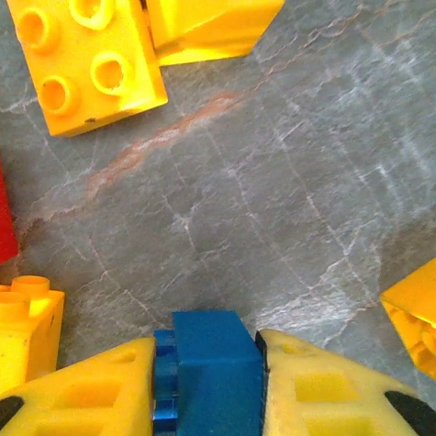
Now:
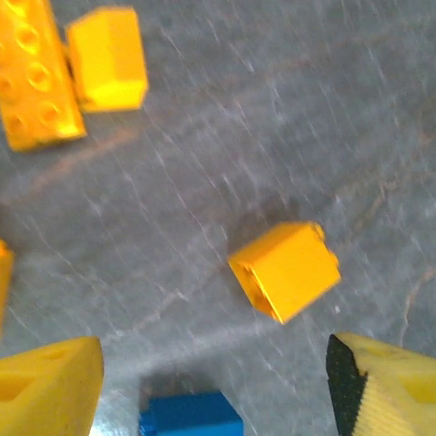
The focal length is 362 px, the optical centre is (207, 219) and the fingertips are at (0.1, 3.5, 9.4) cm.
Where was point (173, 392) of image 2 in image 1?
out of view
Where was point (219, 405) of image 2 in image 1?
out of view
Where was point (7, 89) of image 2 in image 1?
[39, 32]
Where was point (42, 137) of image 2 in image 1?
[99, 112]
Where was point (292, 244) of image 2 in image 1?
out of view
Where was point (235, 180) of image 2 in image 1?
[396, 170]
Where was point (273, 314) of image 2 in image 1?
out of view
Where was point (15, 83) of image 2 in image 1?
[51, 19]
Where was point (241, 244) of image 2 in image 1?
[403, 272]
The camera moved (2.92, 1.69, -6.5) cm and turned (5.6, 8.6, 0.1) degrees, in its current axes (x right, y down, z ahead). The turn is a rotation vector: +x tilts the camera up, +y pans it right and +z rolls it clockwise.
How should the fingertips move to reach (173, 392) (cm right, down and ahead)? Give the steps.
In image 1: out of view, so can't triangulate
Estimated depth: about 18.2 cm
Right of the camera = (x - centre x) * depth / focal length = (173 - 207) * 18.2 / 362 = -1.7 cm
Down from the camera = (y - centre y) * depth / focal length = (392 - 219) * 18.2 / 362 = 8.7 cm
From the fingertips = (right, down, depth) - fingertips = (-1.7, 8.7, 18.2) - (0.1, 3.5, 9.4) = (-1.8, 5.2, 8.8) cm
Between the fingers? no
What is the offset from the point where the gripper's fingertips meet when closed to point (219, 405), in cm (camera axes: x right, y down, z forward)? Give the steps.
In image 1: out of view, so can't triangulate
Estimated depth: about 17.4 cm
Right of the camera = (x - centre x) * depth / focal length = (219 - 207) * 17.4 / 362 = 0.6 cm
Down from the camera = (y - centre y) * depth / focal length = (405 - 219) * 17.4 / 362 = 8.9 cm
From the fingertips = (right, down, depth) - fingertips = (0.6, 8.9, 17.4) - (0.1, 3.5, 9.4) = (0.5, 5.4, 8.0) cm
Between the fingers? no
